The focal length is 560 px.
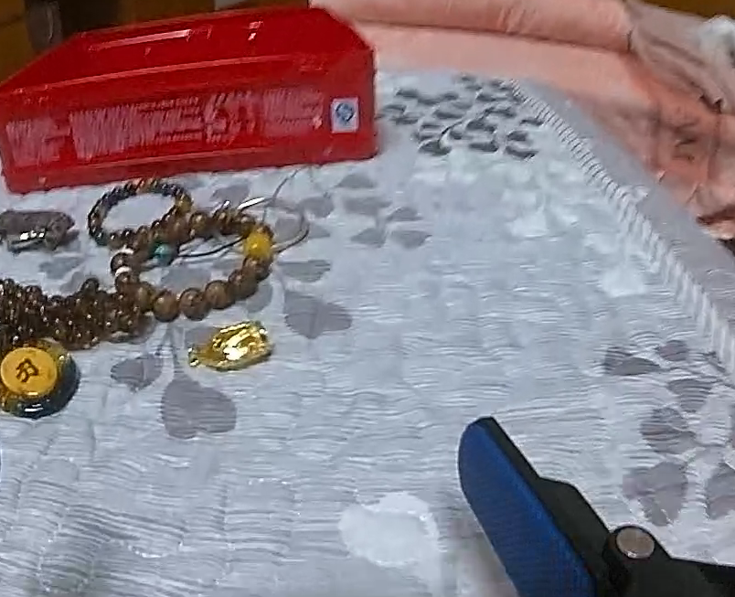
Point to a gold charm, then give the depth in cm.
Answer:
(232, 346), 19.5 cm

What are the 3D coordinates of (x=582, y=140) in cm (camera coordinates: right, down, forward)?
(16.4, -11.1, 38.3)

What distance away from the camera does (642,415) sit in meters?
0.176

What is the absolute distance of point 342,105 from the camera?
0.316m

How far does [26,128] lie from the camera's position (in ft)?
0.919

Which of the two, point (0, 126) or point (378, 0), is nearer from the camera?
point (0, 126)

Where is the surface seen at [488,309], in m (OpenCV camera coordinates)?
(0.050, 0.005, 0.225)

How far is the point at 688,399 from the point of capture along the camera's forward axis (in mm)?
180

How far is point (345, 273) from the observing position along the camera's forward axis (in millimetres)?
242

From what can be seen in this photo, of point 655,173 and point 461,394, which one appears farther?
point 655,173

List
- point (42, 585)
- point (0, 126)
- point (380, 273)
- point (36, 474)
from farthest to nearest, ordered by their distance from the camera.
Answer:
1. point (0, 126)
2. point (380, 273)
3. point (36, 474)
4. point (42, 585)

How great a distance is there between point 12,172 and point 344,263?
0.731 ft

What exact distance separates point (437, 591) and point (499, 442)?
5.1 centimetres

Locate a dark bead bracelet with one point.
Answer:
(135, 212)

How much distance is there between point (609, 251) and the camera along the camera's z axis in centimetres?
26.3

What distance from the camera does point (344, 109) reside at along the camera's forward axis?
1.044 feet

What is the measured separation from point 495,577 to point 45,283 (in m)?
0.220

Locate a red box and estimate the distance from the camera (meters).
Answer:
[190, 101], 0.295 meters

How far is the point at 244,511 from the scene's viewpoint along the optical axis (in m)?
0.146

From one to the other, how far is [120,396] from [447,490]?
0.112 meters
